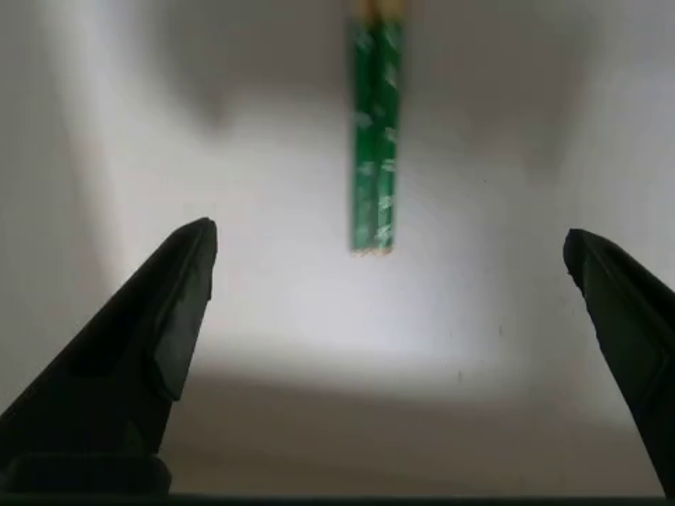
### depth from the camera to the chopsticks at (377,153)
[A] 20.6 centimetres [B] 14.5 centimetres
B

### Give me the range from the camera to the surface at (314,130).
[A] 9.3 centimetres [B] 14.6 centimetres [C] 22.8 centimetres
B

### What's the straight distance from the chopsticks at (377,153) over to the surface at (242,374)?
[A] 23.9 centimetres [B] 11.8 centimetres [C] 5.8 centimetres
B

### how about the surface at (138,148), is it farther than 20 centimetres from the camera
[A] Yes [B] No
B

